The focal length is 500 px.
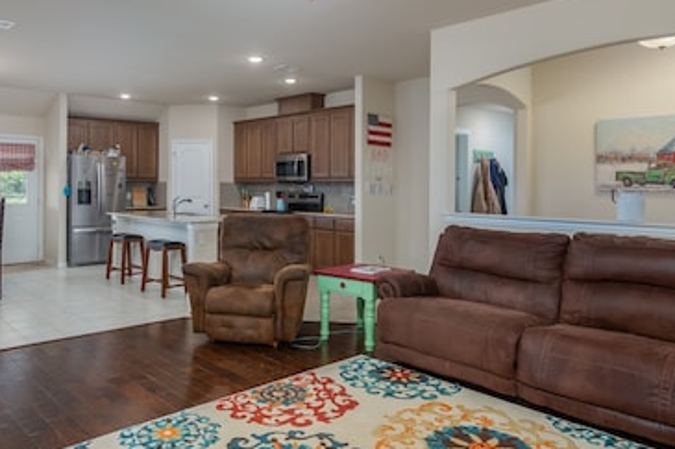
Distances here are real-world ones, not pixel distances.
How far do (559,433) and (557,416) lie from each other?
0.72 feet

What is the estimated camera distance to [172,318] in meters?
4.57

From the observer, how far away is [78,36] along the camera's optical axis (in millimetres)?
4069

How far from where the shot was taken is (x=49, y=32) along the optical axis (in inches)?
154

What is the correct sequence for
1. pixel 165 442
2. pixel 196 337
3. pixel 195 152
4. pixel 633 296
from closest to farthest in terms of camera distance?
1. pixel 165 442
2. pixel 633 296
3. pixel 196 337
4. pixel 195 152

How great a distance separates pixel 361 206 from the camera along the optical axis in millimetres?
6385

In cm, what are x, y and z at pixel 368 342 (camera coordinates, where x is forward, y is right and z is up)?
(397, 19, -88)

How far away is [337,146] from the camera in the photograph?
271 inches

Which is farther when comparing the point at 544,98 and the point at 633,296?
the point at 544,98

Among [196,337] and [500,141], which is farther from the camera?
[500,141]

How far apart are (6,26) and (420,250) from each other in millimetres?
5326

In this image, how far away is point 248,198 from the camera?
831 centimetres

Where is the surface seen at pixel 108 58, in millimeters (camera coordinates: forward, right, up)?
(4859, -2445, 1776)

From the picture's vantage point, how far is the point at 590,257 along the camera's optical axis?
11.3 ft

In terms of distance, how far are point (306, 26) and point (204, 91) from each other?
3247 millimetres

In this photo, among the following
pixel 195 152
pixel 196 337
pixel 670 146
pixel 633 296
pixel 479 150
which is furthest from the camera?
pixel 195 152

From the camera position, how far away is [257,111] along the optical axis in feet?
27.2

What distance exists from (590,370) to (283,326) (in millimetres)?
1962

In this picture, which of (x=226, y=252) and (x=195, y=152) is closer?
(x=226, y=252)

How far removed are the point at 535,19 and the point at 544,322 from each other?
2219 mm

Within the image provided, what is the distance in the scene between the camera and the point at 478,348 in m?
3.23

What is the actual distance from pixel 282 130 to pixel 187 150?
1.82 m

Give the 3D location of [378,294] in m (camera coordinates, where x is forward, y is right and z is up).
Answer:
(3.77, 0.25, -0.49)
